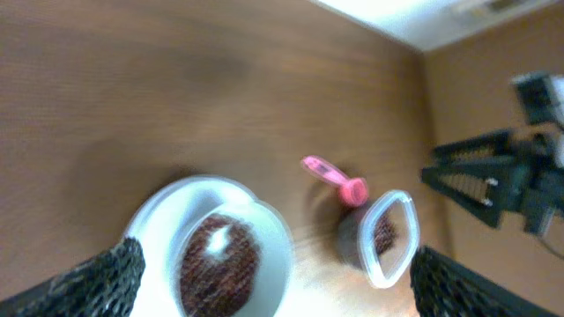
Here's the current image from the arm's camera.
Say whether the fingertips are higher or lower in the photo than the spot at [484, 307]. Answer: Higher
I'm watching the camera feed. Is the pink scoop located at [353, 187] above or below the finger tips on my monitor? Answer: Above
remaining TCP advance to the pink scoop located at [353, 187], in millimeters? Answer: 364
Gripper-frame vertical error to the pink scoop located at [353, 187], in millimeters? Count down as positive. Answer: 198
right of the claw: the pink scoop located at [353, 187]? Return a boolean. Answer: True
